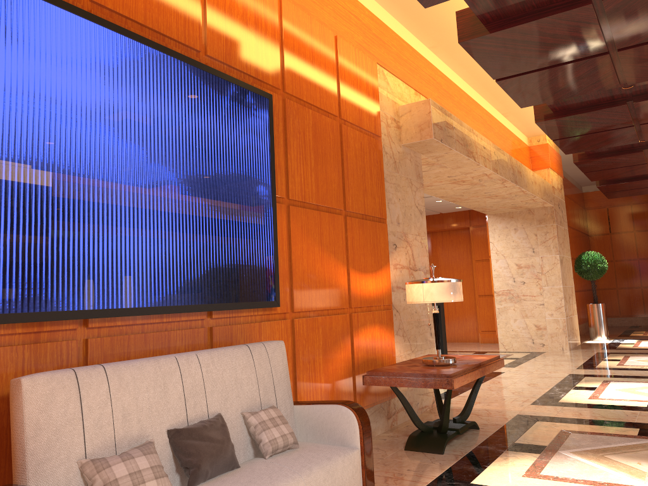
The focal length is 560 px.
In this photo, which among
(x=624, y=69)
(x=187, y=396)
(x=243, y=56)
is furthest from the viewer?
(x=624, y=69)

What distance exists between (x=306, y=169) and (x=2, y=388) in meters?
2.54

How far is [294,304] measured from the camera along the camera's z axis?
391 centimetres

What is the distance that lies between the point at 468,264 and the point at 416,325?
8.08 meters

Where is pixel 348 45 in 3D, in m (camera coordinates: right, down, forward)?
(0.22, -1.58, 5.05)

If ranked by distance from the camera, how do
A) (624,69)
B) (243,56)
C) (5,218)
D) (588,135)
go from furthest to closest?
(588,135) → (624,69) → (243,56) → (5,218)

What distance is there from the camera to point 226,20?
11.9ft

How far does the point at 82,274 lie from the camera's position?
8.22 ft

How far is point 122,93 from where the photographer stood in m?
2.81

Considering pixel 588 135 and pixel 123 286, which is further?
pixel 588 135

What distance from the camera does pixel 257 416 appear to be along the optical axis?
2.86m

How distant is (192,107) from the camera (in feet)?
10.5

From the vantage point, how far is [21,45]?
2388 mm

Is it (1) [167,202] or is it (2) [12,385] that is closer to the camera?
(2) [12,385]

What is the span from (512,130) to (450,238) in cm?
403

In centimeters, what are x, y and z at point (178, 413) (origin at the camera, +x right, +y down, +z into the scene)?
(-66, 88, 255)

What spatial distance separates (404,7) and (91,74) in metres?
4.12

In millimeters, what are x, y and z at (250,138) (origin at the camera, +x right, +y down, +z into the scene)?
(-476, -528, 3624)

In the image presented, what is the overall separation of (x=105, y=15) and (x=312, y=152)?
1.86 m

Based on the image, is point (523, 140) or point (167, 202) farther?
point (523, 140)

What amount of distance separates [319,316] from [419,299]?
0.80 meters

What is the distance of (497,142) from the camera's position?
9172 mm

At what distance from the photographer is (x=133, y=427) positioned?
2341 mm
